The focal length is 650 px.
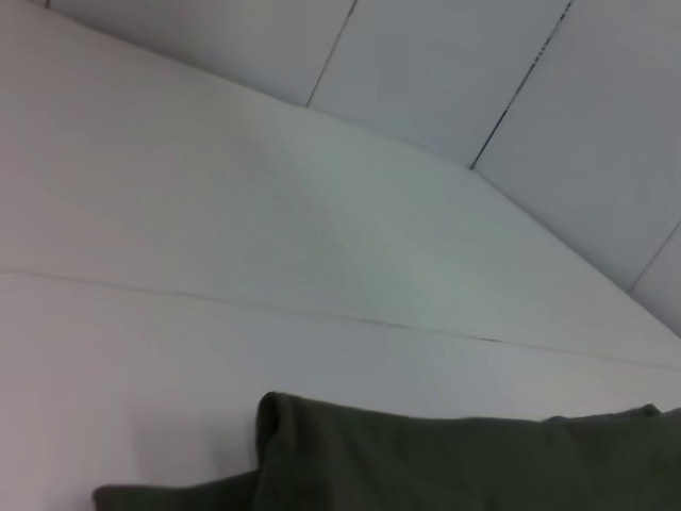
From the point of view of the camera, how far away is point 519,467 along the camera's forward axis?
1.242 ft

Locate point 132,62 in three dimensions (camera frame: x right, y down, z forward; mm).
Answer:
(-244, -241, 794)

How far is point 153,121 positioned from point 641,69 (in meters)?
0.797

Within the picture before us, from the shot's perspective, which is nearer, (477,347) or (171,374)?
(171,374)

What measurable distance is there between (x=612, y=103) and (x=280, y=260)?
80.2cm

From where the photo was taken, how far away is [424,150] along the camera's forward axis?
1194 mm

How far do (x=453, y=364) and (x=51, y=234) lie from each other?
29.5 cm

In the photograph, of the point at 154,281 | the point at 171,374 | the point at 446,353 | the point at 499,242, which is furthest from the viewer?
the point at 499,242

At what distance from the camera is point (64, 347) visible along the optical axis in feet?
1.024

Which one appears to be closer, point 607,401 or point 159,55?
point 607,401

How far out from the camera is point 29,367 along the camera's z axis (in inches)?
11.46

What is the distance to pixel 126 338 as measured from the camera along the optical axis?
34.0cm

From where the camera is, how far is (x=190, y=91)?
31.74 inches

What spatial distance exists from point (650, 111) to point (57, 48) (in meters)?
0.857

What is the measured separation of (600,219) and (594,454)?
0.710 metres

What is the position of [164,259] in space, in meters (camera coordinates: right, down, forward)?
(-0.111, -0.001, 0.427)

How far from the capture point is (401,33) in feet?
3.421

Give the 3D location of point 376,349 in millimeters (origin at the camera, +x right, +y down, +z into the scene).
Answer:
(30, 63, 456)

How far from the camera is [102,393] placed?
29.8cm

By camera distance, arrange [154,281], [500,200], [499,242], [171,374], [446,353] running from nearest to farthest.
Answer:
1. [171,374]
2. [154,281]
3. [446,353]
4. [499,242]
5. [500,200]

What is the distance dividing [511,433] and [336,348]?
4.74 inches

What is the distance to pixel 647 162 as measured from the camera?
1022 mm
